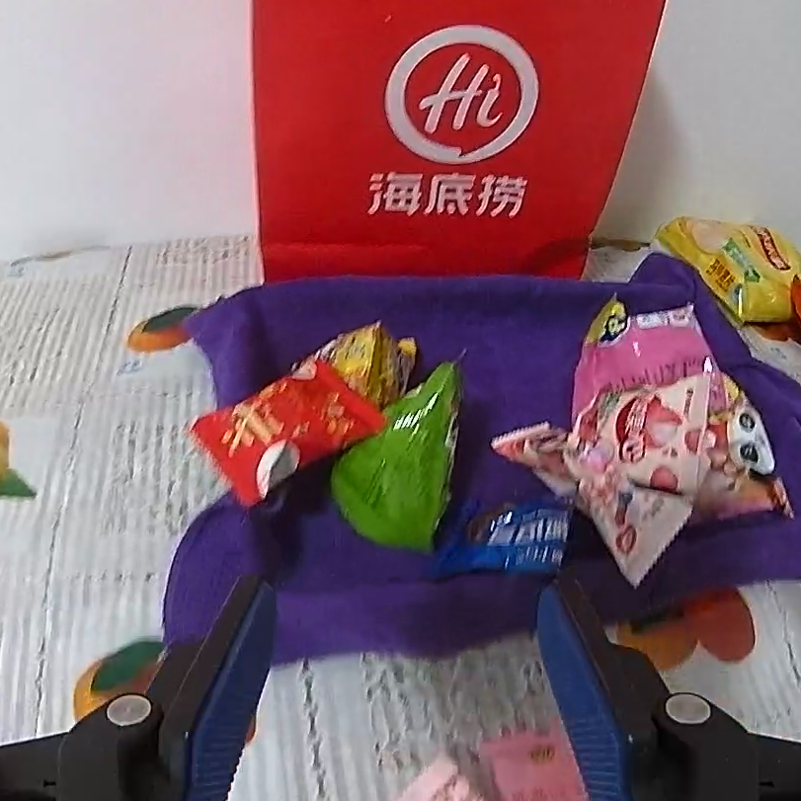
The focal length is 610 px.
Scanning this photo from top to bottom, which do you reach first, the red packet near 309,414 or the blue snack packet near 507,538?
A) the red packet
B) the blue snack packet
A

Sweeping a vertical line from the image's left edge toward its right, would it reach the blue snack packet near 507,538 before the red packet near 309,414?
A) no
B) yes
A

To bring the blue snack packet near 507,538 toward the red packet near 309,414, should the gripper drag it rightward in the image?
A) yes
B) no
B

